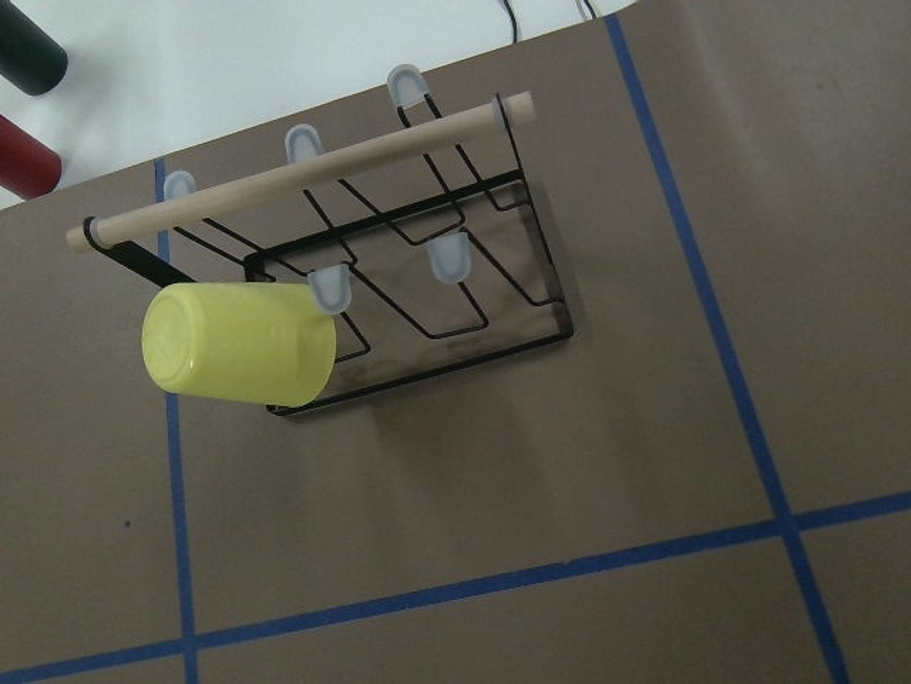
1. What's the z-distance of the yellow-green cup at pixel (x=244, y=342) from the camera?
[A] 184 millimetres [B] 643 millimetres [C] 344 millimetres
C
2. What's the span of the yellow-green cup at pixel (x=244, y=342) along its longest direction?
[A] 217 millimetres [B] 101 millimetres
B
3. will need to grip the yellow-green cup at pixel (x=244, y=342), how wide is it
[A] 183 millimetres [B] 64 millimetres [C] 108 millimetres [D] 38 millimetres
B
